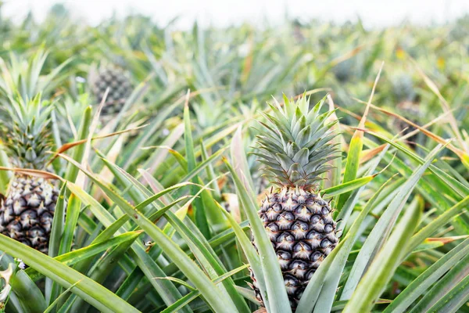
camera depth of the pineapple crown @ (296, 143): 1021 millimeters.
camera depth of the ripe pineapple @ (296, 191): 1036 millimeters.
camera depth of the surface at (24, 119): 1223 millimeters.
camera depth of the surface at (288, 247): 1011 millimeters.
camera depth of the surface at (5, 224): 1181 millimeters.
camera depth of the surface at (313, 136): 1029 millimeters.
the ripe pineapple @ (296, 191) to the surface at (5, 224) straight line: 489 millimeters.
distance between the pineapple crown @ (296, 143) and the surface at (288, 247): 146 millimeters.
